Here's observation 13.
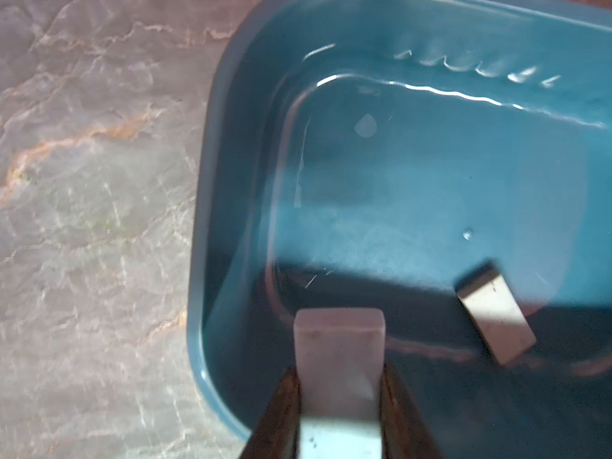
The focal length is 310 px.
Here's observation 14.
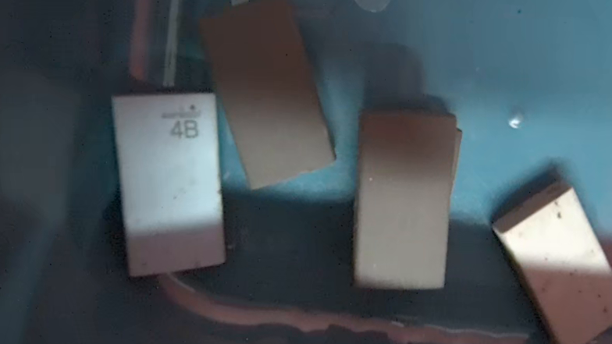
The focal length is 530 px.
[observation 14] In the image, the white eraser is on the left.
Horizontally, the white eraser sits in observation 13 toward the right.
